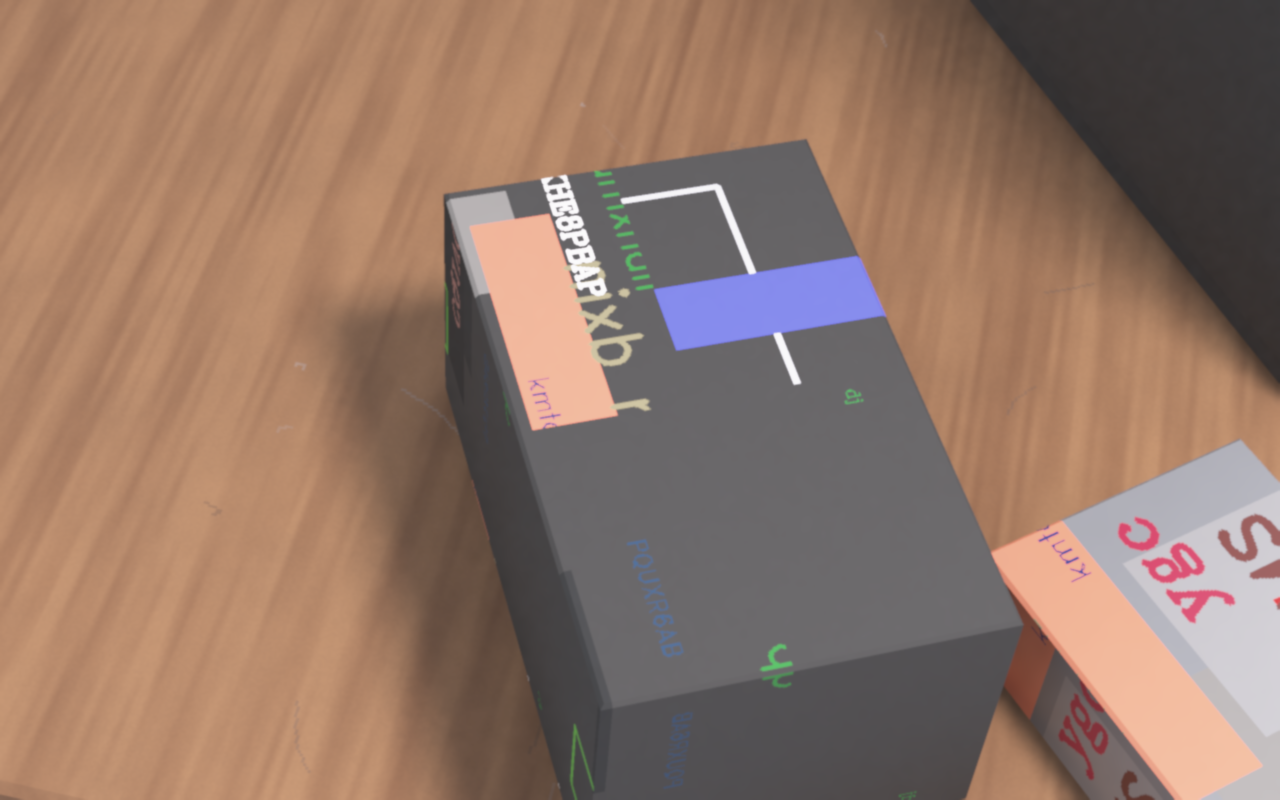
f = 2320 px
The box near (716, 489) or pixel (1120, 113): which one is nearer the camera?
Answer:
The box near (716, 489), I think.
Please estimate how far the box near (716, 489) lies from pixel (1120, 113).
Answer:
Close to 0.188 m.
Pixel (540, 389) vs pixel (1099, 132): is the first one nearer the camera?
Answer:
yes
